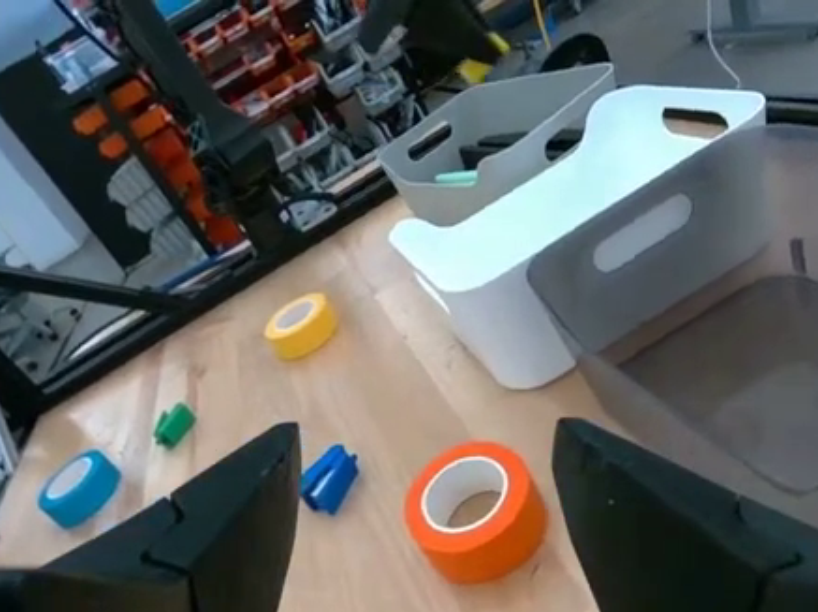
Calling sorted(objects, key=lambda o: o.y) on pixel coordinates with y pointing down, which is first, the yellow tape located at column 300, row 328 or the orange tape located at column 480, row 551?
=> the yellow tape
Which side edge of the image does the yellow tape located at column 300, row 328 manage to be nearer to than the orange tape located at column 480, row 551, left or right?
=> left
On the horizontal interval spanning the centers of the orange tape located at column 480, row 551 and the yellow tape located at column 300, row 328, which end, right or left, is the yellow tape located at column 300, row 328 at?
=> left
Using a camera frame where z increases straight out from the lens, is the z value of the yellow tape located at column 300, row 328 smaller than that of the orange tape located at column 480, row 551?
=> no
